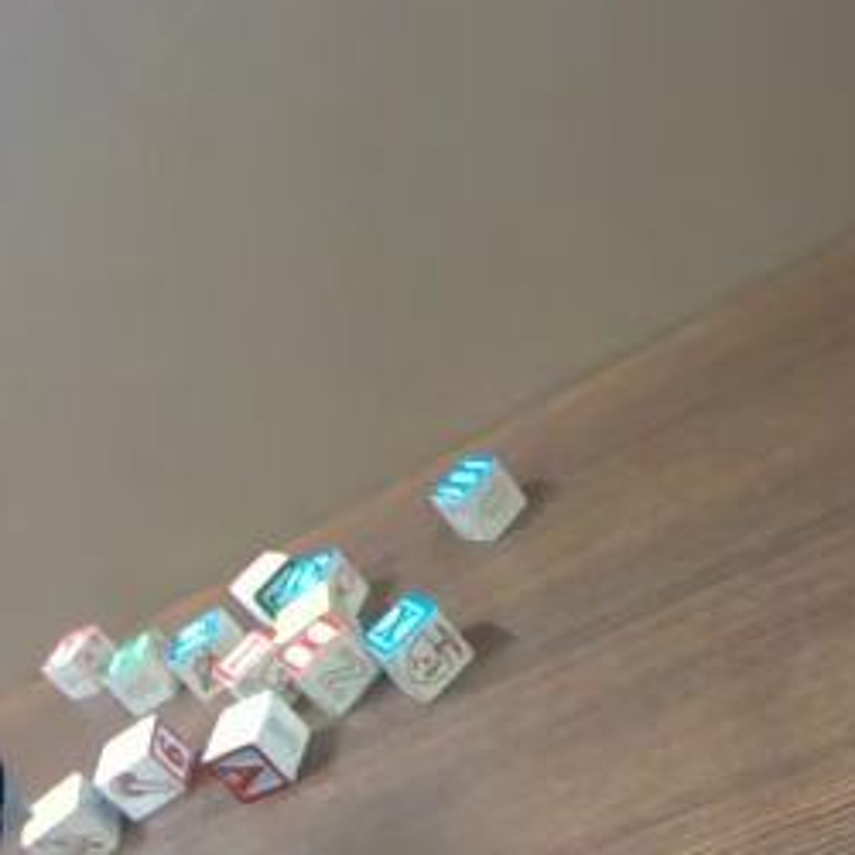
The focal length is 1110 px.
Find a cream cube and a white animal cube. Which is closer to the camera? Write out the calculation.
Cream cube: pixel (73, 836), depth ≈ 50.6 cm
White animal cube: pixel (415, 637), depth ≈ 45.9 cm
Depths: 45.9 < 50.6
Closer to the camera: white animal cube
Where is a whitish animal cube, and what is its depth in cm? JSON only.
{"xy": [473, 494], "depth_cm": 54.5}
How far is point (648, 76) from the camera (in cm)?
57.4
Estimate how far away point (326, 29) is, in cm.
56.5
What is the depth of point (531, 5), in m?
0.56
